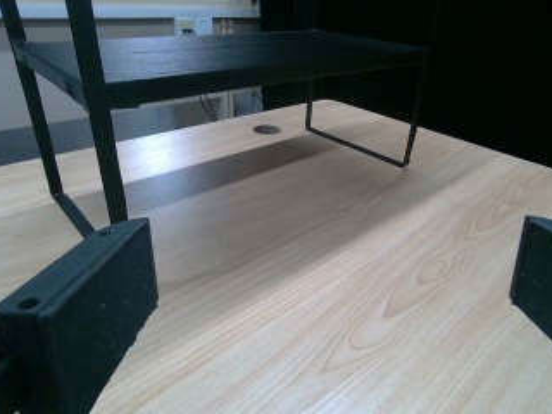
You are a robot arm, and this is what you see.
Next: depth of the point at x=454, y=207 minus depth of the point at x=87, y=226. In cm, please. Round it.
9 centimeters
Looking at this photo, what's the depth of the point at x=137, y=256 (cm)? Round it.
8 centimeters
What distance is the point at x=126, y=50 from the camera at (cm)? Round it.
43 centimeters
Is the point at x=457, y=85 set back farther from the camera than the point at x=364, y=171? Return a boolean.
True
depth of the point at x=31, y=268
In cm, please. Round it.
41 centimeters
